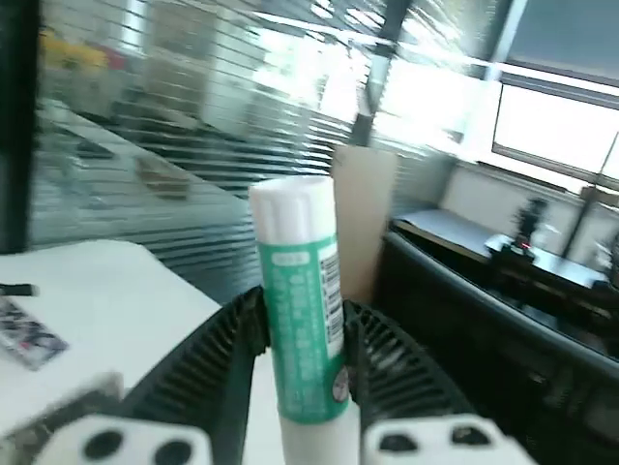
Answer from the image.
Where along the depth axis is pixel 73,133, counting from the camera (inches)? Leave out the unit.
26.3
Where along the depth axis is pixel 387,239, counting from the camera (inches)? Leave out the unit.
23.3
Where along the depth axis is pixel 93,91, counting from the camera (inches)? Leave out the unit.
26.1
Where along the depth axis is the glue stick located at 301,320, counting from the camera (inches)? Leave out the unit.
4.7
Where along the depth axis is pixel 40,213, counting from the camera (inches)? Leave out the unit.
26.5
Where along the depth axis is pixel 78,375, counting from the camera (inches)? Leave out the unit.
18.3
